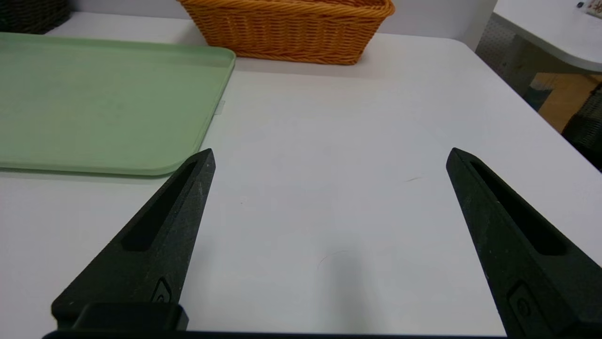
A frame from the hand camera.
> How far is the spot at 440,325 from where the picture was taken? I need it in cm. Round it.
roughly 18 cm
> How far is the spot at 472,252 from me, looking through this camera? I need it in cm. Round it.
roughly 22 cm
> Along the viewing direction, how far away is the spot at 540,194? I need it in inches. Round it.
roughly 11 in
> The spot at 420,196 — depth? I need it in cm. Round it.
roughly 26 cm
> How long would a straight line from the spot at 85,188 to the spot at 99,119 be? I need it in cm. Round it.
roughly 10 cm
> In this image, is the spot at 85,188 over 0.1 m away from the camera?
yes
